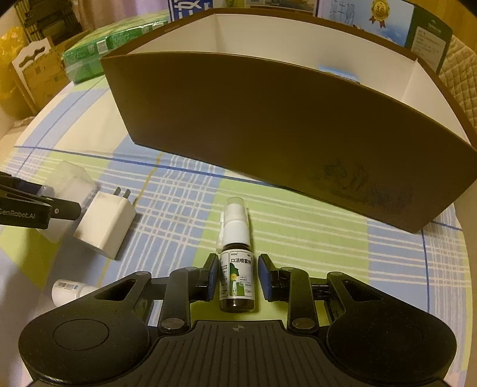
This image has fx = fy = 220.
The width across the spray bottle at (237, 299) works out to 2 centimetres.
Measured from the camera, the farther of the spray bottle at (237, 299) and the green package at (82, 61) is the green package.
